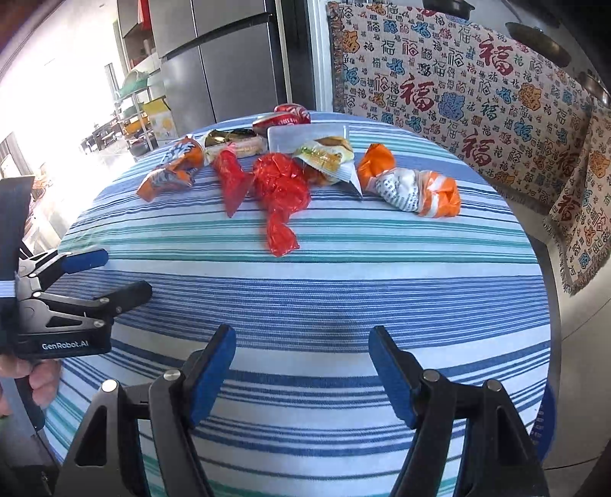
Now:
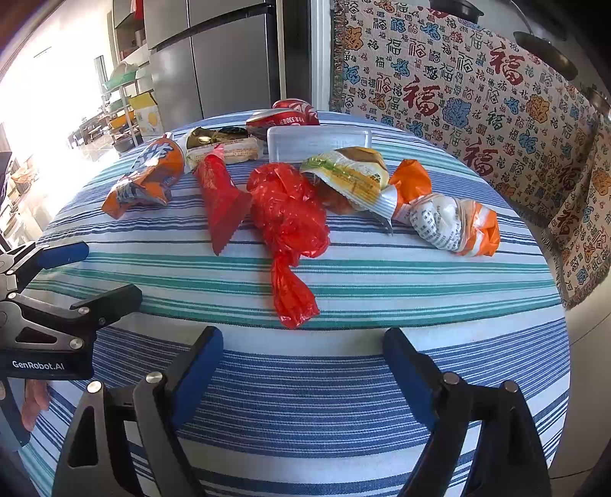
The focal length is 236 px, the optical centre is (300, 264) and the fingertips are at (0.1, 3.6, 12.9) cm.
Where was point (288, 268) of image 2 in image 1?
[280, 221]
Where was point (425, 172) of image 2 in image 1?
[390, 152]
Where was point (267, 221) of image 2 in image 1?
[265, 191]
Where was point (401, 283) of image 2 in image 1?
[368, 233]
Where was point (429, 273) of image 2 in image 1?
[393, 227]
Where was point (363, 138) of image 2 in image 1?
[342, 131]
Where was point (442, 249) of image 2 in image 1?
[406, 210]
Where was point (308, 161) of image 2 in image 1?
[297, 150]
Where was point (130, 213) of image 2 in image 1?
[160, 197]
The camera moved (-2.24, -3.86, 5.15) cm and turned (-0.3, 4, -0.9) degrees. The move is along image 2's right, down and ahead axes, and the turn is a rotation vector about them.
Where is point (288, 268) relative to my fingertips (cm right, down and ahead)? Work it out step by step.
Match in image 1: (280, 221)
Lens distortion: small
Without the rotation = (280, 221) rotated by (0.3, -4, 0.9) degrees = (264, 219)
Disparity in y = 219 - 268 = -49 px
Pixels from centre = 219 - 264 = -45 px
Depth = (focal length * move down - pixels from centre * move ahead) / disparity = (236 * (-3.86) - (-45) * 5.15) / (-49) = (-910.96 - (-231.75)) / (-49) = -679.21 / (-49) = 13.9 cm
Right of the camera = (x - centre x) * depth / focal length = (288 - 300) * 13.9 / 236 = -0.7 cm
Down from the camera = (y - centre y) * depth / focal length = (268 - 264) * 13.9 / 236 = 0.2 cm
Offset = (right, down, depth) - fingertips = (-0.7, 0.2, 13.9) - (0.1, 3.6, 12.9) = (-0.8, -3.4, 1.0) cm
Between the fingers? no
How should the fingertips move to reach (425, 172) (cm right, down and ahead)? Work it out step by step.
Match in image 1: (390, 152)
Lens distortion: too large to triangulate
Depth: about 15.6 cm
Right of the camera: about 9.8 cm
Down from the camera: about -7.2 cm
Offset = (right, down, depth) - fingertips = (9.8, -7.2, 15.6) - (0.1, 3.6, 12.9) = (9.7, -10.8, 2.7) cm
Between the fingers? no
